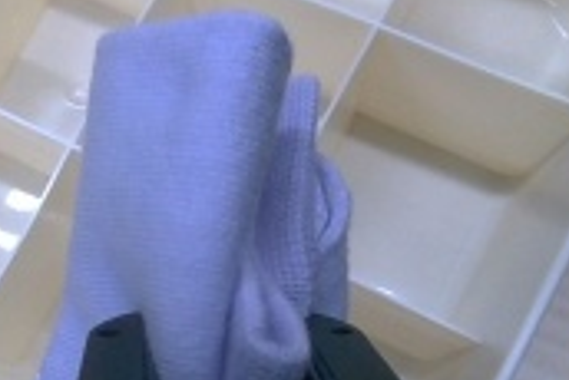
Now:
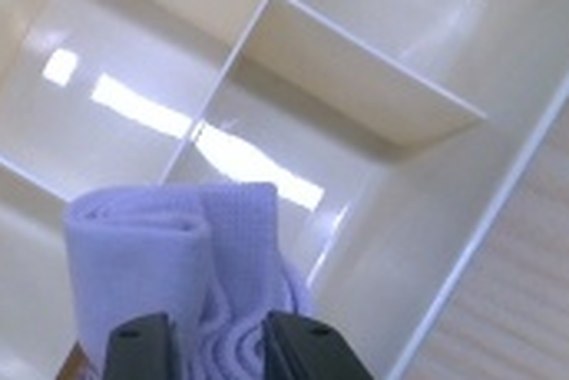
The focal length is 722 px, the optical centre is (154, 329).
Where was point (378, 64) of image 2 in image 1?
[484, 79]
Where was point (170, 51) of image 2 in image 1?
hidden
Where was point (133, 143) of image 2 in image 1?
hidden
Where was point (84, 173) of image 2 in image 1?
hidden
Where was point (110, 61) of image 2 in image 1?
hidden
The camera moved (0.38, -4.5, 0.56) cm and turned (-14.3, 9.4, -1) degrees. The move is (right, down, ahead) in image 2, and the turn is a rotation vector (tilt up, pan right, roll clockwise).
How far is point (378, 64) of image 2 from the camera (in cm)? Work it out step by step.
Same point in image 1: (484, 79)
Lens distortion: small
Corrected for the turn = (484, 79) rotated by (14.3, -9.4, 1) degrees = (386, -117)
Disparity in y = -117 - 64 = -181 px
Pixels from centre = -117 - 329 = -446 px
Depth = (focal length · move down - pixels from centre · move ahead) / disparity = (722 · (-4.5) - (-446) · 0.56) / (-181) = (-3249 - (-249.76)) / (-181) = -2999.24 / (-181) = 16.6 cm
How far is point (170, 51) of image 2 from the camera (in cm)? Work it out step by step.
Same point in image 1: hidden, so can't triangulate
Estimated depth ≈ 20.7 cm
